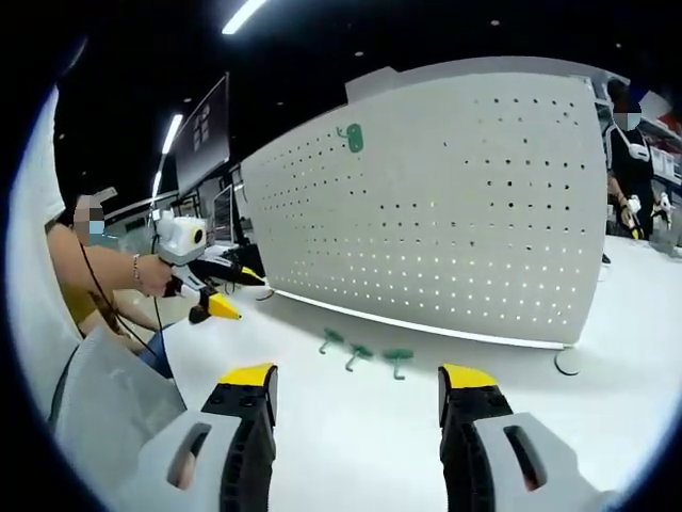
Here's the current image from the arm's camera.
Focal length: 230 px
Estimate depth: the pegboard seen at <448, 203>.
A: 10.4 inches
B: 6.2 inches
A
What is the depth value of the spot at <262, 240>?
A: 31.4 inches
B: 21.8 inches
B
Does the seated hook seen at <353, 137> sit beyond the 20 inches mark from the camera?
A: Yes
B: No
B
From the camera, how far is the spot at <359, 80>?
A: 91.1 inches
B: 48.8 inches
A
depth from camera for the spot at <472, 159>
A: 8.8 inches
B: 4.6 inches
A
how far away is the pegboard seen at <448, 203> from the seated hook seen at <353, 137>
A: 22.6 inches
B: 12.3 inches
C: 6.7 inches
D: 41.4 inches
C
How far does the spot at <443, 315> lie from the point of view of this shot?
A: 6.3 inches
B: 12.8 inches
B
